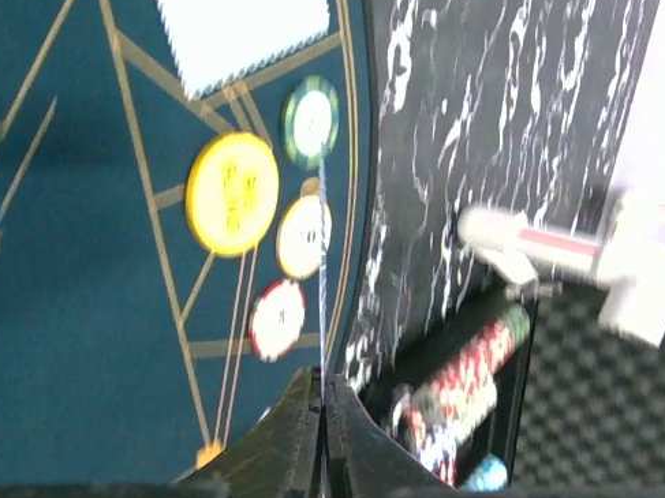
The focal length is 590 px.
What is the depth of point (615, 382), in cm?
55.0
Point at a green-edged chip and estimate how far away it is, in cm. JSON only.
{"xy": [310, 116], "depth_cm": 28.6}
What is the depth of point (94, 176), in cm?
21.2
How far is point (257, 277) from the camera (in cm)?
29.4
